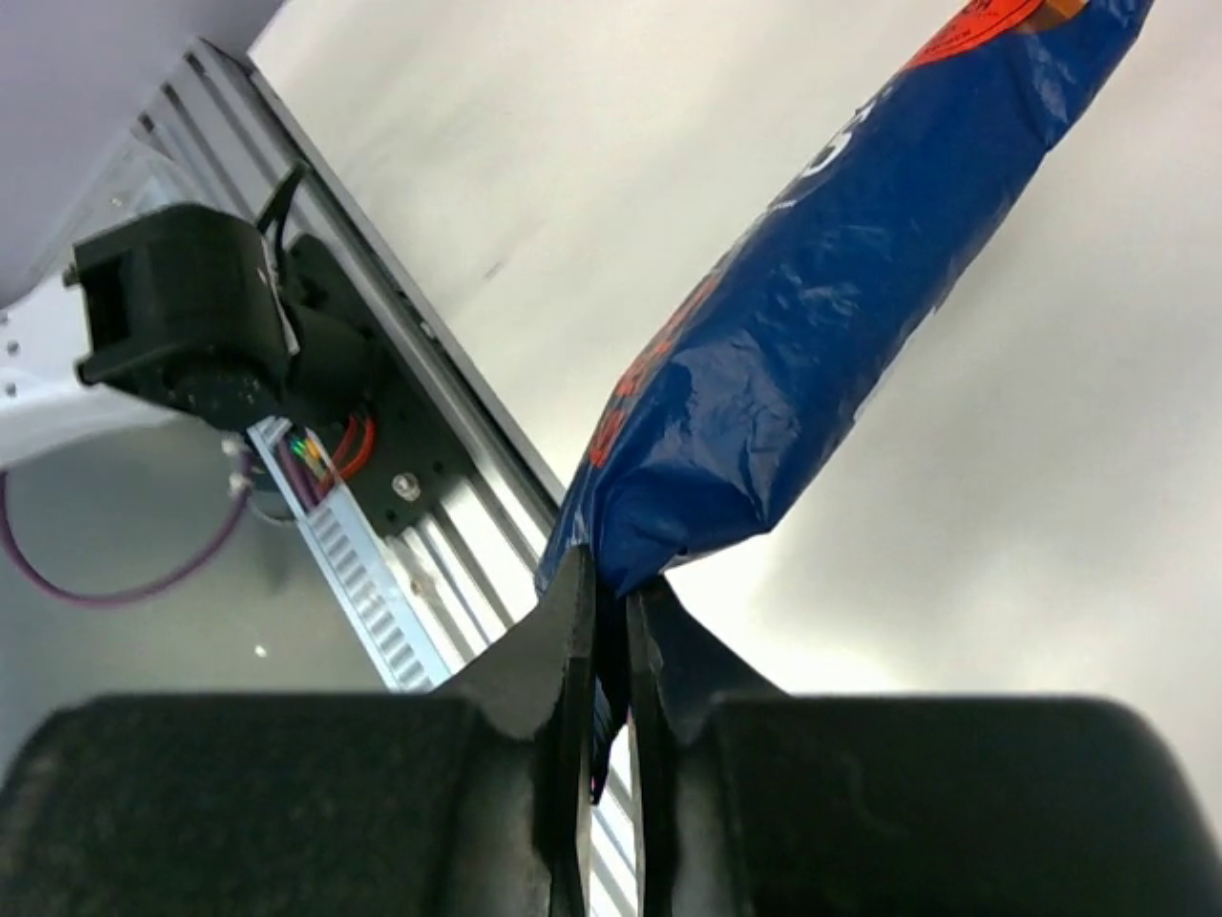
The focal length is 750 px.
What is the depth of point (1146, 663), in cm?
27.4
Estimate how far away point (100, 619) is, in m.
0.518
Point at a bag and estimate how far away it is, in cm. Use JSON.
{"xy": [753, 383], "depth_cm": 12.5}
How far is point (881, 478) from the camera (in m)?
0.320
